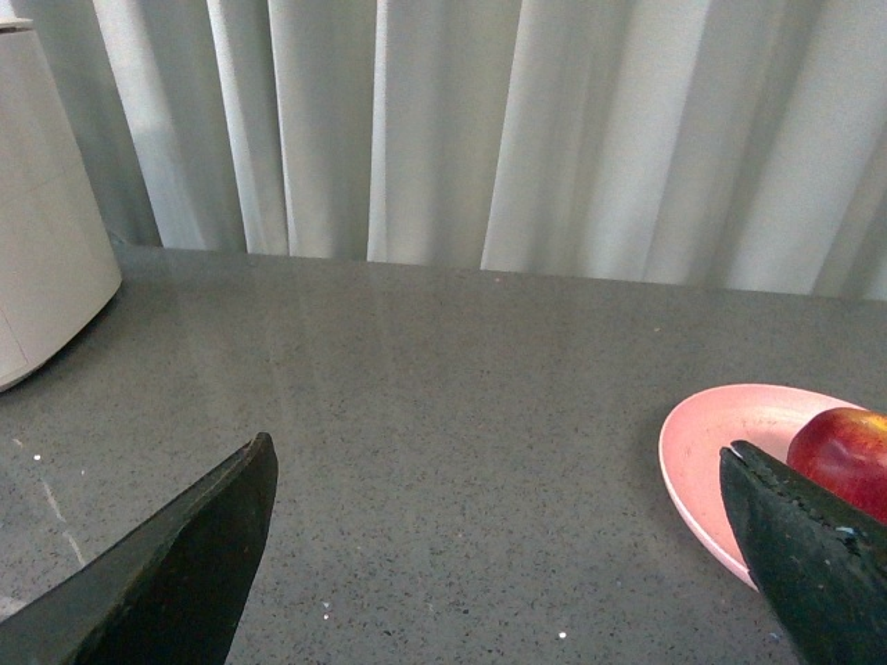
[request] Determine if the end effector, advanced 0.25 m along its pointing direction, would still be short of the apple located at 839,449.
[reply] no
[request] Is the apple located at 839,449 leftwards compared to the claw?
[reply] no
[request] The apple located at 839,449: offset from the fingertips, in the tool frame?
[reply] right by 0.250 m; down by 0.170 m; forward by 0.196 m
